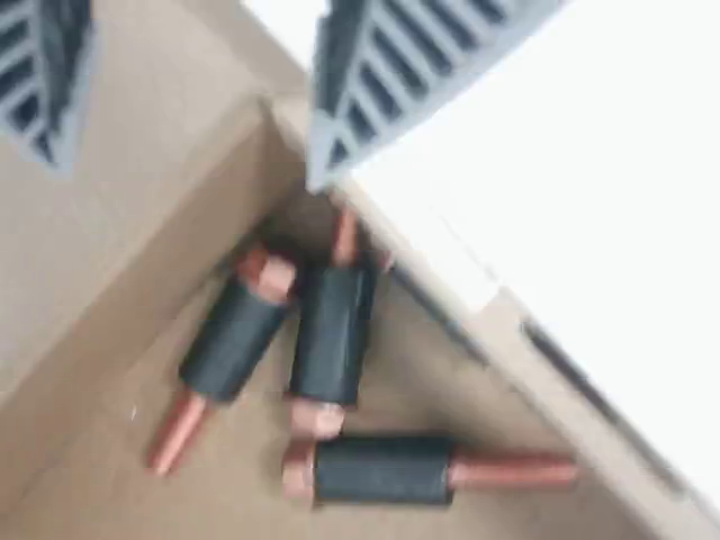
distance from pixel (235, 300) to pixel (143, 521) (centimetres)? 9.5 centimeters
Tell me if pixel (267, 297) is beyond 50 centimeters from the camera. (yes/no) No
Give the depth of pixel (143, 521) relative to the camera. [centimetres] 20.2 centimeters
